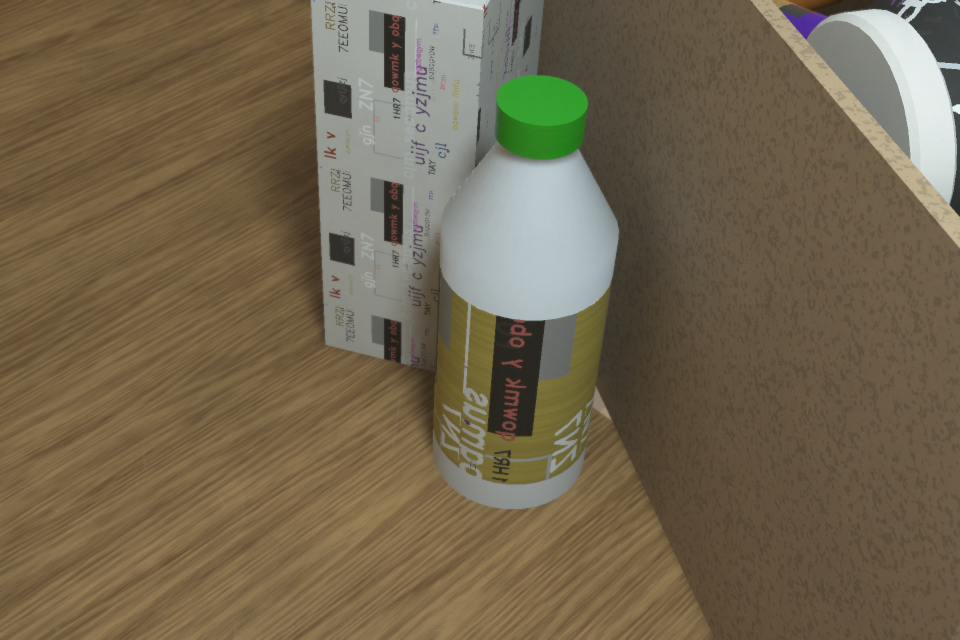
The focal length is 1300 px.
**Question:** How far would I have to move to get from the point at column 690, row 447 to the bottle @ column 522, row 304 in a straight line (cm)?
**Answer:** 8.5 centimeters

**Question:** Is the point at column 885, row 599 located more distant from the camera compared to the bottle @ column 522, row 304? (Y/N)
**Answer:** N

**Question:** delta depth the point at column 326, row 274 vs the point at column 708, row 399 (cm)?
**Answer:** 10.3 centimeters

**Question:** How much distance separates the camera from the point at column 711, row 630 (cm)?
**Answer:** 47.5 centimeters

**Question:** What is the Euclidean distance between the point at column 708, row 399 and the point at column 885, row 599 (cm)?
**Answer:** 11.3 centimeters

**Question:** How far is the point at column 595, row 331 located from the point at column 326, row 274 (cm)?
**Answer:** 13.6 centimeters

**Question:** Quick one: depth of the point at column 347, row 152 (cm)?
**Answer:** 50.4 centimeters

**Question:** How much is the distance from the point at column 711, row 630 to the point at column 347, row 152 (cm)?
**Answer:** 22.6 centimeters

